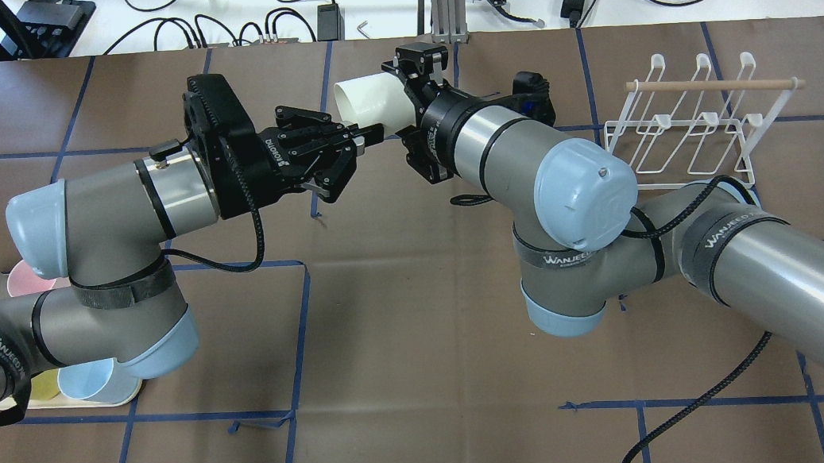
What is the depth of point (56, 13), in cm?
124.6
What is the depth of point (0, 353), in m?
0.47
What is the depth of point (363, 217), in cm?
92.3
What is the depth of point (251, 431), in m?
0.79
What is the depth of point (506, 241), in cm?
89.3
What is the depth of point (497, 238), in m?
0.89
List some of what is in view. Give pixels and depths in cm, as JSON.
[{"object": "black power adapter", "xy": [330, 22], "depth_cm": 119.8}, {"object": "aluminium frame post", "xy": [449, 27], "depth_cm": 103.6}]
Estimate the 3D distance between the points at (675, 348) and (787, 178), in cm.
36.1
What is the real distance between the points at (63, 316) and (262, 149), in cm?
23.0
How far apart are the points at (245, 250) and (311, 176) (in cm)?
41.6
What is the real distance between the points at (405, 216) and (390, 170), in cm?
9.6
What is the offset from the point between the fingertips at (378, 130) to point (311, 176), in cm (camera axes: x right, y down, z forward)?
-6.1, 5.6, -4.4
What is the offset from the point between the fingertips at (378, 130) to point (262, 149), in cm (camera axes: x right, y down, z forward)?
-9.6, 3.8, -8.4
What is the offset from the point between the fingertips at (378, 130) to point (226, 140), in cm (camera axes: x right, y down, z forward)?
-10.4, 4.3, -14.8
